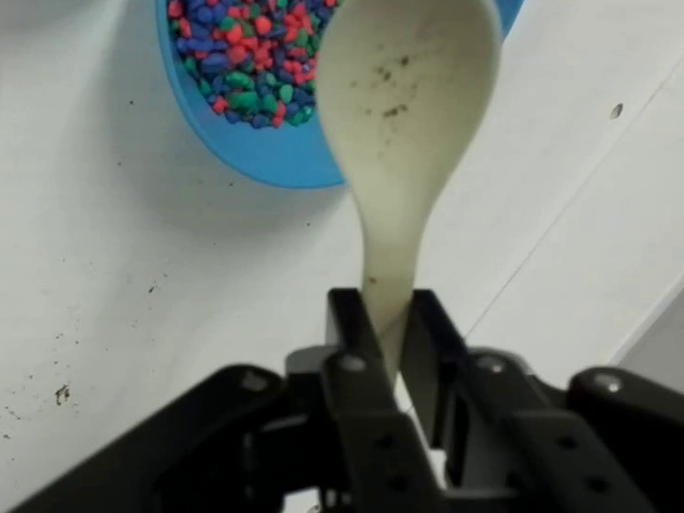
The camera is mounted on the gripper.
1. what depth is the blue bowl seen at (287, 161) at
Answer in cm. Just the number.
29.7
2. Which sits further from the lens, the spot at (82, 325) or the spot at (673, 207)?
spot at (673, 207)
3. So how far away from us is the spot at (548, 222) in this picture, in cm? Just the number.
58.7
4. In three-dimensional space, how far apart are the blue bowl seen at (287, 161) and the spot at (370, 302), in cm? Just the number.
14.6
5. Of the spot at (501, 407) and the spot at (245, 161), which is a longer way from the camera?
spot at (245, 161)
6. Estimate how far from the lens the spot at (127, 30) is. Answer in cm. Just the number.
27.9
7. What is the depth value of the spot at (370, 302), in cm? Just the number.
16.4
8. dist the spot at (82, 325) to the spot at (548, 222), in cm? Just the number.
38.8
